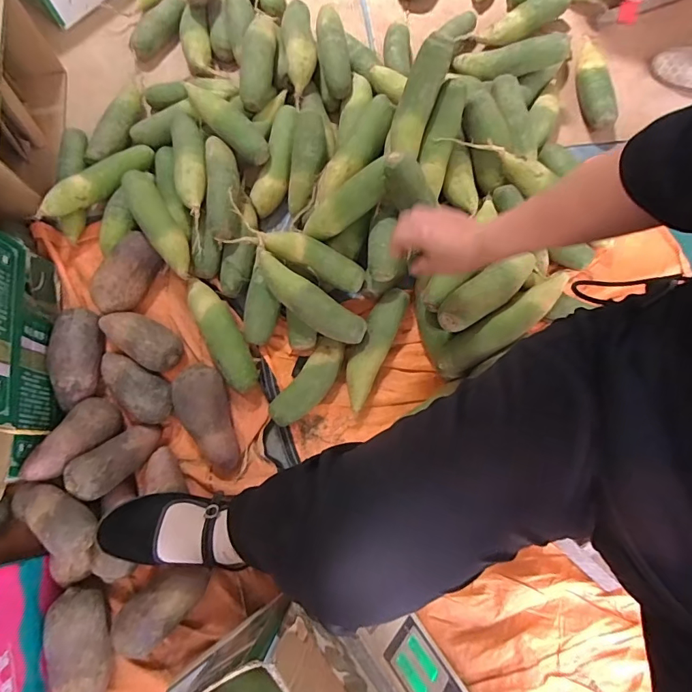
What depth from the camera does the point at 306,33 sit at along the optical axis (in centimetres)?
80.1

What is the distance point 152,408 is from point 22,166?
1.930 ft

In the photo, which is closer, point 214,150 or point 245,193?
point 214,150

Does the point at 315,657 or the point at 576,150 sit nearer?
the point at 315,657

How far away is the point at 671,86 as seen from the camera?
35.52 inches

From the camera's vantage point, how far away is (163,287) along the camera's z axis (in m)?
0.777

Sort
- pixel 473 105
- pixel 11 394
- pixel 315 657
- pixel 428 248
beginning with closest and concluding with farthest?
1. pixel 315 657
2. pixel 428 248
3. pixel 11 394
4. pixel 473 105

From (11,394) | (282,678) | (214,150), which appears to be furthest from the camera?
(214,150)

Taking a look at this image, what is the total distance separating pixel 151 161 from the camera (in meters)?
0.833

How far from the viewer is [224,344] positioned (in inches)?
27.07

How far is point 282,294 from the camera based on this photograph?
66.0cm

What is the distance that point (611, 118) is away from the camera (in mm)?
823

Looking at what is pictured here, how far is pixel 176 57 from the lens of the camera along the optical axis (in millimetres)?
942

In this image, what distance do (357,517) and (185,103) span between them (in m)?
0.845

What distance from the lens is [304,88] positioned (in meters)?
0.825

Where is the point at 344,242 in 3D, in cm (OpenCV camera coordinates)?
(-0.3, -17.7, 73.8)

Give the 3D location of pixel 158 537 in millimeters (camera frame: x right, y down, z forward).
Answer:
(-244, 249, 564)

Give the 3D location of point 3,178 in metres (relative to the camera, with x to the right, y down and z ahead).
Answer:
(-0.554, -0.271, 0.700)

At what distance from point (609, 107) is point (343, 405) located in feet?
2.443

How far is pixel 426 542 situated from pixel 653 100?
1055mm

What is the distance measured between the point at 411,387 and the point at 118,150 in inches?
27.47

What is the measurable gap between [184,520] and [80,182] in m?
0.607

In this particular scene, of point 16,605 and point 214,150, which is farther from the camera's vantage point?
point 214,150
